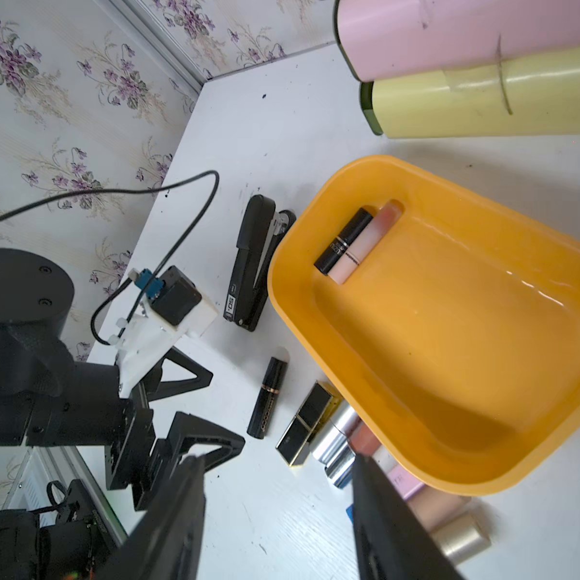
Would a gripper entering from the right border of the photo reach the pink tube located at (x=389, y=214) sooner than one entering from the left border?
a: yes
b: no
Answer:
a: yes
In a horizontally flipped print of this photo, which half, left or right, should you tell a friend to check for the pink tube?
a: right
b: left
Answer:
b: left
